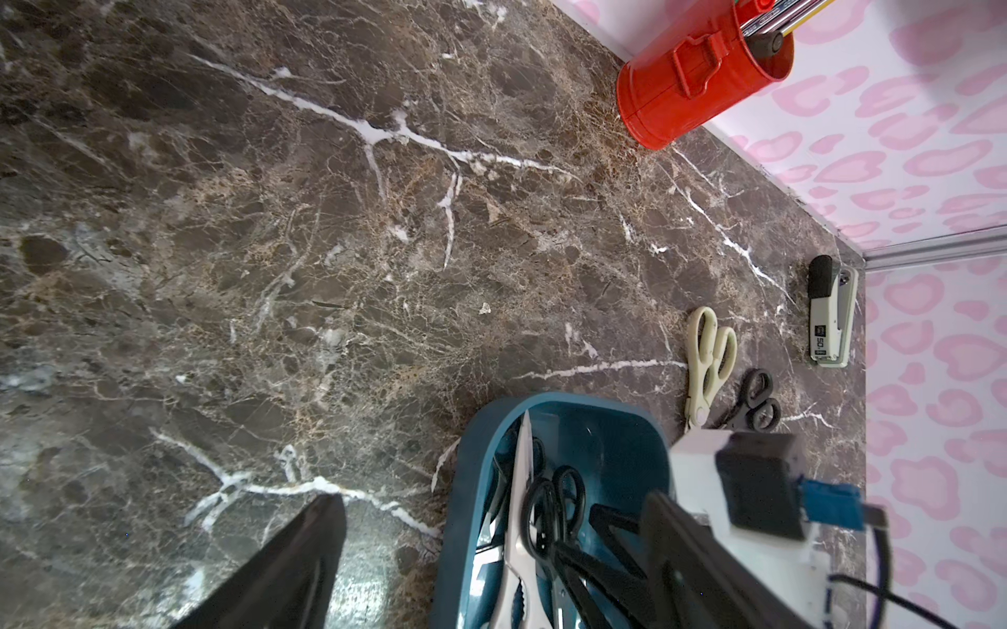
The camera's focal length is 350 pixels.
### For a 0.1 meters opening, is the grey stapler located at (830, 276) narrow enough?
Yes.

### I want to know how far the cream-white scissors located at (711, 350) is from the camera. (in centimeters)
Measured from the camera, the cream-white scissors located at (711, 350) is 38.9 centimeters away.

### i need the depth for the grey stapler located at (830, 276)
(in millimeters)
From the lens, the grey stapler located at (830, 276) is about 511 millimeters away.

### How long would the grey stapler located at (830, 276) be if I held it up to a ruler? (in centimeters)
A ruler laid along the grey stapler located at (830, 276) would read about 14.9 centimeters.

